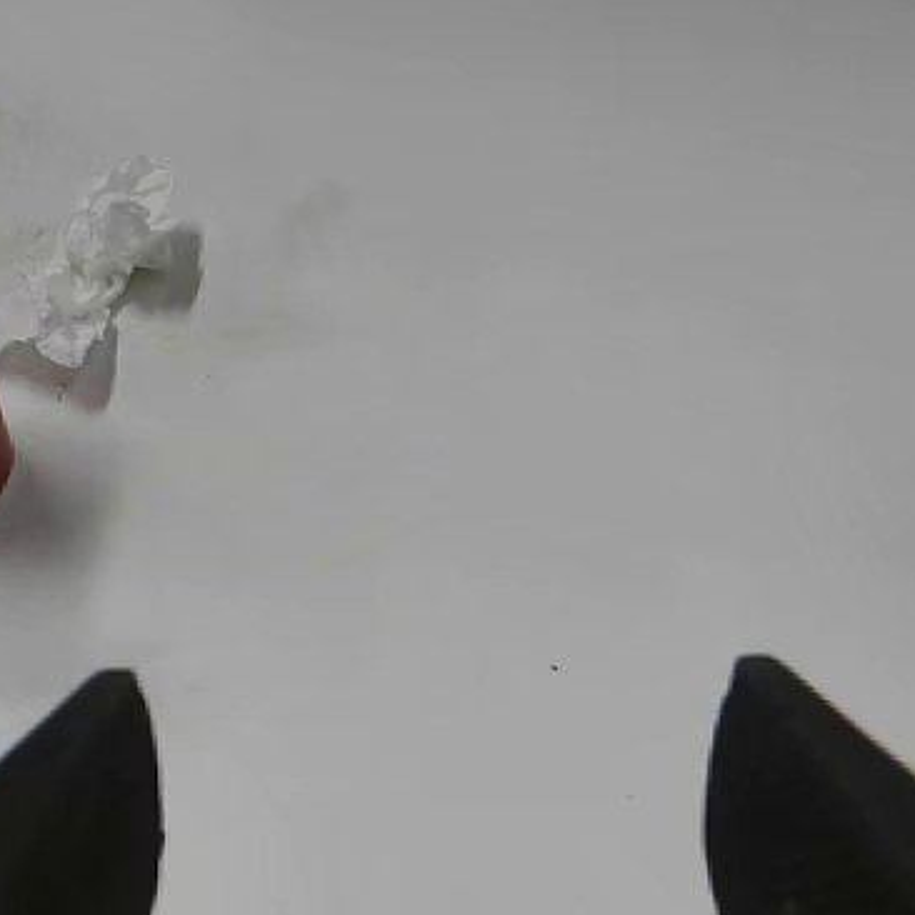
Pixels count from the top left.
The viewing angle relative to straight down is 41°.
